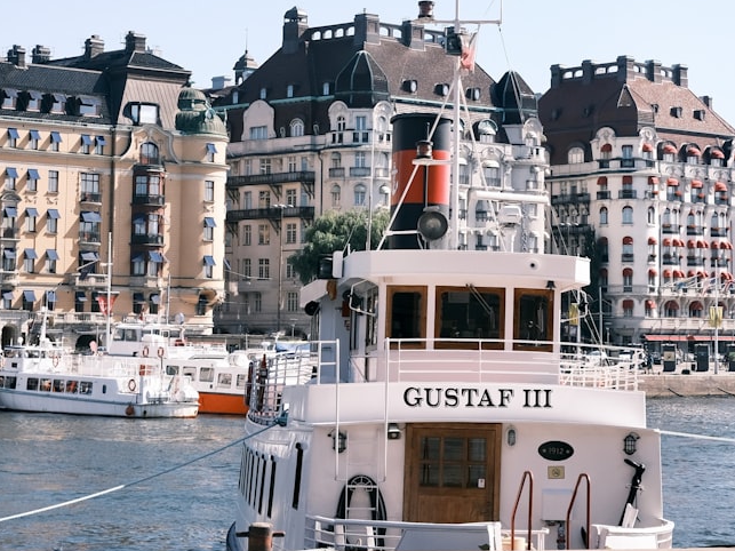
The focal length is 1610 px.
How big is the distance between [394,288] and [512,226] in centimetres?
579

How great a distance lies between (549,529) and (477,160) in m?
9.83

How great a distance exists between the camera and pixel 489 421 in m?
25.0

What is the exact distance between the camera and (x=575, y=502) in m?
25.8

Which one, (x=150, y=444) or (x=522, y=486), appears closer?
(x=522, y=486)

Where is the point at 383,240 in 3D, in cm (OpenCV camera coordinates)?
(29, -63, 2899)

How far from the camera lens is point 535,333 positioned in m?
27.2

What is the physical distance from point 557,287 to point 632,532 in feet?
15.2

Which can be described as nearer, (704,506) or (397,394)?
(397,394)

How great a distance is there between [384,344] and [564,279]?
10.5ft

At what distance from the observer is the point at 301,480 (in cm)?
2623

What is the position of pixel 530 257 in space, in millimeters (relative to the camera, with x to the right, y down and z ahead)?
(2707, -293, 26563)

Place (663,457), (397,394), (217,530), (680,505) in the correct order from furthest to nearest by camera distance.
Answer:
(663,457) → (680,505) → (217,530) → (397,394)

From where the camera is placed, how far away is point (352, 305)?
29.4 metres

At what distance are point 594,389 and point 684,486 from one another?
3338 centimetres

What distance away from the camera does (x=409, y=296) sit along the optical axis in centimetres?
2697

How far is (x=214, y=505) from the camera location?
48618mm

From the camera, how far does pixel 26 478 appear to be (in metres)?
55.9

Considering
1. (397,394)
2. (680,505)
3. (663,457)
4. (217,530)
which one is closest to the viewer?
(397,394)

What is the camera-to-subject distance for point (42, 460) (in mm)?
63324

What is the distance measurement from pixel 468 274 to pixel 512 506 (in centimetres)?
386

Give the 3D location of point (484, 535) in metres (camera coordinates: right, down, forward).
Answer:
(1.71, 3.81, 23.53)
